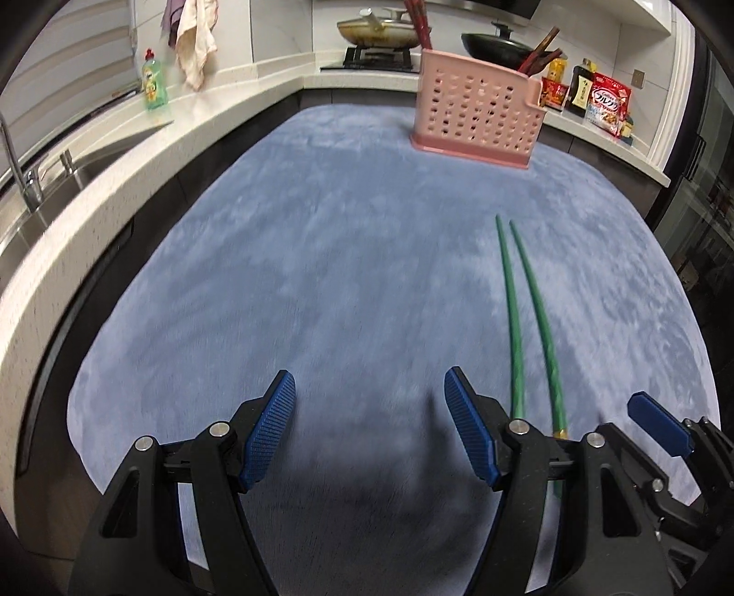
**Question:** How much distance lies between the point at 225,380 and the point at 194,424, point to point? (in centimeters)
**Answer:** Roughly 3.3 cm in a straight line.

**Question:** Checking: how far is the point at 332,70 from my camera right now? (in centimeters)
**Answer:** I'd estimate 59.8 cm.

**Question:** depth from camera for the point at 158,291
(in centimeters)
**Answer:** Somewhere near 17.7 cm.

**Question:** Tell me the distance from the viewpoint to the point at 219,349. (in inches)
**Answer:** Somewhere near 6.0 in.

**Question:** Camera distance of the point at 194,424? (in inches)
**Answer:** The camera is 4.9 in from the point at 194,424.

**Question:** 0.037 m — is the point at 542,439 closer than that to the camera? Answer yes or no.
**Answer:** no

